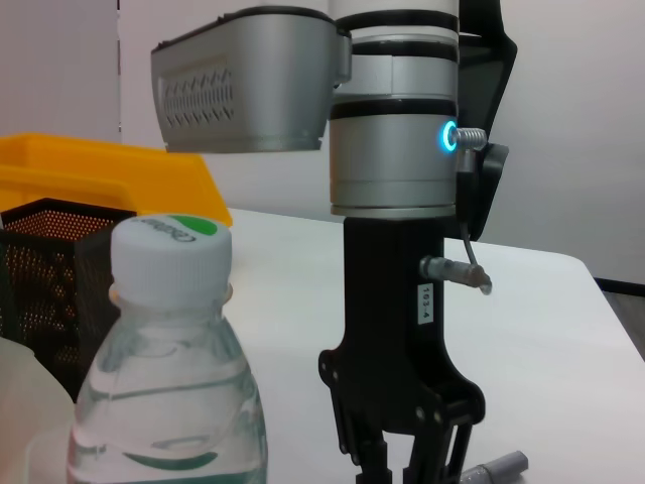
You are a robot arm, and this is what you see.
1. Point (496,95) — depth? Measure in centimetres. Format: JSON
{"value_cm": 201}
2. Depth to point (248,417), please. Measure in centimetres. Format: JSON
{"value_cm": 18}
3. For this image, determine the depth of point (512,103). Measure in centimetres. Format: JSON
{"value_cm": 225}
